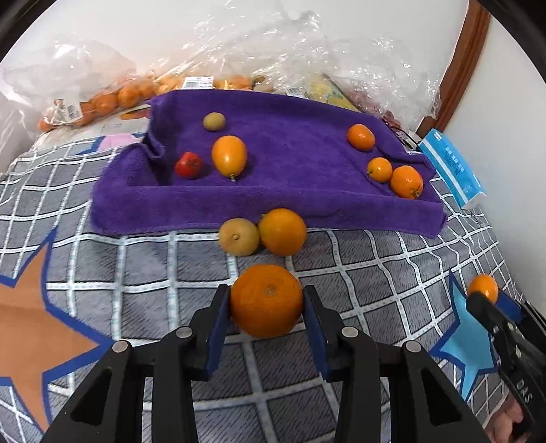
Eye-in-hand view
Estimate the distance that separates the surface at <371, 91> and the surface at <258, 413>. Measure in cm. Number only. -> 45
The surface at <184, 249> — depth? Measure in cm. Number only. -> 15
What's the camera depth reading for the surface at <362, 167>? Measure in cm. Number only. -> 26
Now find how far the surface at <184, 249> is from the surface at <294, 284>. Measure in cm. Number only. -> 8
Tell me whether the surface at <356, 141> is closer to the camera than the surface at <294, 284>. (Y/N) -> N.
The surface at <371, 91> — depth? Measure in cm. Number only. -> 31
What's the range from the camera to the surface at <337, 408>? Measure in cm. Number only. -> 9
How far does the surface at <258, 413> lie from the point of view of this shot? Measure in cm. Number only. -> 9
